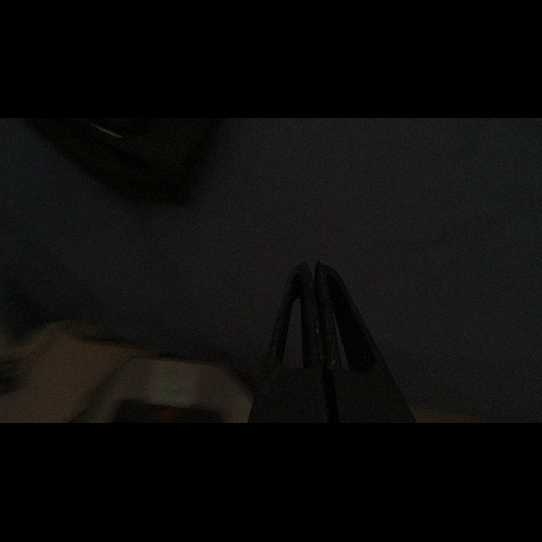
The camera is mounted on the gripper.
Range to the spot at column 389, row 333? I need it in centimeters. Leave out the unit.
39.1

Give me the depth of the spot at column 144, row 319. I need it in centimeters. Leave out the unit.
46.6

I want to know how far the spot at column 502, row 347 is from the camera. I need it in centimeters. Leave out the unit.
37.4

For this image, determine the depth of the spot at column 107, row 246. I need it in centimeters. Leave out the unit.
47.6

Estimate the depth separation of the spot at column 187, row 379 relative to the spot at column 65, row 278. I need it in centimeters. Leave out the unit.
23.9

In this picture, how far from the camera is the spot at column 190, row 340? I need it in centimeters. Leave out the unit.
45.9

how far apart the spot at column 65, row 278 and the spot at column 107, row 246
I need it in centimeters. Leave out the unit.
8.1

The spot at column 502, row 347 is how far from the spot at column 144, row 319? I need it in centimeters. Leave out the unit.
48.8

